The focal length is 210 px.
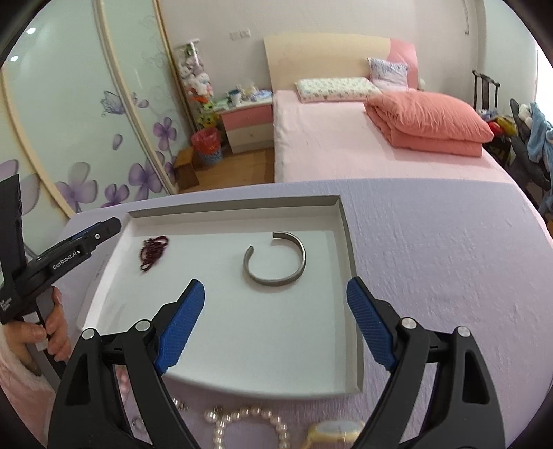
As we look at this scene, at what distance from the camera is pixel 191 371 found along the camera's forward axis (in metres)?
0.159

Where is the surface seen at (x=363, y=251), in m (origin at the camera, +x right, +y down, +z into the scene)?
(0.099, 0.031, 0.225)

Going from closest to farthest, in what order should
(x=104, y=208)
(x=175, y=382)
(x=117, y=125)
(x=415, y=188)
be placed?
(x=175, y=382), (x=415, y=188), (x=104, y=208), (x=117, y=125)

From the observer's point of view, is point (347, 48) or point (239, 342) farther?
point (347, 48)

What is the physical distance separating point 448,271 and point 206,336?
0.276 metres

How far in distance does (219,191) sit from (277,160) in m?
0.690

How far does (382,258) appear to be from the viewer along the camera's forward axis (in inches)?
8.48

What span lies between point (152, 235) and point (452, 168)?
1184 millimetres

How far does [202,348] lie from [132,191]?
1.340m

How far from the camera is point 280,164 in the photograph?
36.36 inches

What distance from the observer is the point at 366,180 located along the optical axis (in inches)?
12.03

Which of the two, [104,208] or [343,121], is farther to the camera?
[343,121]

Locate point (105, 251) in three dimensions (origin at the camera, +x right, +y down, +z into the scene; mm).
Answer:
(-304, 49, 288)

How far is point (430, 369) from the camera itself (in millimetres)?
124

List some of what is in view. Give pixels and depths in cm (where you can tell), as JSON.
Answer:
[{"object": "shallow white tray", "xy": [351, 242], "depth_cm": 19.7}, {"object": "white pearl bracelet", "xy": [249, 425]}, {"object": "dark red bead bracelet", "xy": [154, 250]}, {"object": "silver open cuff bangle", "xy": [275, 259]}, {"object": "small earring", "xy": [180, 404]}, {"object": "pale yellow watch", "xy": [332, 432]}]

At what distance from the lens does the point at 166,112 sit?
1.480 m

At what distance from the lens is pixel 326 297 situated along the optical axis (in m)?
0.196

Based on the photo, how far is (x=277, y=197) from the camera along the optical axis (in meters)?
0.256
